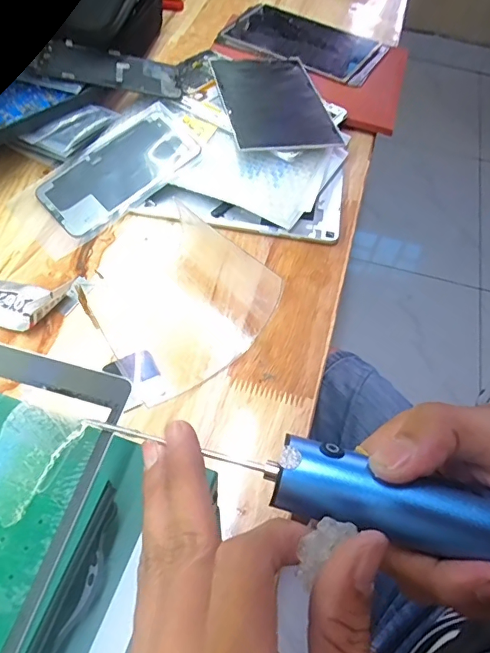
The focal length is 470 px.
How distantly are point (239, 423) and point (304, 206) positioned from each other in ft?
0.721

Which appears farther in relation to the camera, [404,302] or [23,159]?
[404,302]

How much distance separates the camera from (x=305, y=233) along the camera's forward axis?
18.07 inches

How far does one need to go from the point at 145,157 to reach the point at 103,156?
0.040m

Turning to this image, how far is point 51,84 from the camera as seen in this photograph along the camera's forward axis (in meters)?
0.471

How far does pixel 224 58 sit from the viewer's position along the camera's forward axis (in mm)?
565

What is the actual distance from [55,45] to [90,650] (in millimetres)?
530

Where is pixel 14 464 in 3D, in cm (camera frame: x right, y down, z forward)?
(-9.6, 5.7, 19.6)

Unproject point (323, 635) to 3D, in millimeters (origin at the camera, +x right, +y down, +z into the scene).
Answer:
(24, 94, 143)

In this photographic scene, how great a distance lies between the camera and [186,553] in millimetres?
160

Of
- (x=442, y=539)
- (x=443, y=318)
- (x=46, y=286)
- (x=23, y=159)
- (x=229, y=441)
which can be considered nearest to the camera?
(x=442, y=539)

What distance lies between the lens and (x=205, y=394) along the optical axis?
0.365m

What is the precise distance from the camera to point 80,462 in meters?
0.198

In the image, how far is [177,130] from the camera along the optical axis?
1.576ft

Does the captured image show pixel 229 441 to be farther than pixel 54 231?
No

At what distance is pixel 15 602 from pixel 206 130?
0.441 m

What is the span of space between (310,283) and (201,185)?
0.145 m

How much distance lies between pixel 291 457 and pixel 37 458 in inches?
4.18

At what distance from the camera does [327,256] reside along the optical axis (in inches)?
17.42

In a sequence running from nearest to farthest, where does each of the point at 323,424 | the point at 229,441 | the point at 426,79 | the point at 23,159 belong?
1. the point at 229,441
2. the point at 23,159
3. the point at 323,424
4. the point at 426,79

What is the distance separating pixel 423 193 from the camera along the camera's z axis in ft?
4.683

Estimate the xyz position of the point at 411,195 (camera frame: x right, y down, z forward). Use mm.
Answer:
(505, -396, 1428)

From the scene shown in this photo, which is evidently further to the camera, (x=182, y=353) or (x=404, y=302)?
(x=404, y=302)
